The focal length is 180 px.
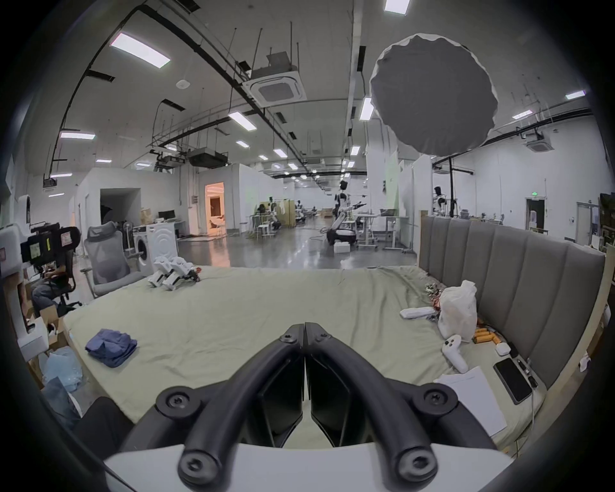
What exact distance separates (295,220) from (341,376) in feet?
24.00

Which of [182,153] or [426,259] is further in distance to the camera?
[182,153]

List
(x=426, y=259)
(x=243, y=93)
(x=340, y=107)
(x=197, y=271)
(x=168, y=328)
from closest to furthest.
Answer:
(x=168, y=328), (x=426, y=259), (x=197, y=271), (x=243, y=93), (x=340, y=107)

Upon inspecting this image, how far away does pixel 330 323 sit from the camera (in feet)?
1.99

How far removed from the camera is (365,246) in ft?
13.39

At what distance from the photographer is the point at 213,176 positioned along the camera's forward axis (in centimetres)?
684.9

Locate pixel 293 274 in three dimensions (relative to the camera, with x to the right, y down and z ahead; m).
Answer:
(-0.088, 0.173, 1.121)

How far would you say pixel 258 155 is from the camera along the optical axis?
720.7 cm

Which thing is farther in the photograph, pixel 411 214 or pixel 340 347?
pixel 411 214

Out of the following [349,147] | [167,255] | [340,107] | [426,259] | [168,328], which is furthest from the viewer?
[349,147]

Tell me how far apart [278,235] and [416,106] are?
18.633ft

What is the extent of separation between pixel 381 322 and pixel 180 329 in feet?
2.41

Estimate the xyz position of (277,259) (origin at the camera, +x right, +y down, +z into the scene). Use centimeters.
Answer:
(-58.2, 25.5, 343.8)

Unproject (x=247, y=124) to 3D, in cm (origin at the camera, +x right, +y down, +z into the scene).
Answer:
(-167.3, -338.1, 414.8)

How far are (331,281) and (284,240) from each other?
4.49m

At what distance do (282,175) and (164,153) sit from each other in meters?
5.26

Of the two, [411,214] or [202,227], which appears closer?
[411,214]

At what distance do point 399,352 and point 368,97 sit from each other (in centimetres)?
448.1

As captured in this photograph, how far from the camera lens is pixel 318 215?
7.20 m

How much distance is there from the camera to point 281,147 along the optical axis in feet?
23.51

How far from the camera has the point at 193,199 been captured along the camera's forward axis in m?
6.73

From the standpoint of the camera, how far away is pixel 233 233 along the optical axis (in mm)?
7016

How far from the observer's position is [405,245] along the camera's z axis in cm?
368.6
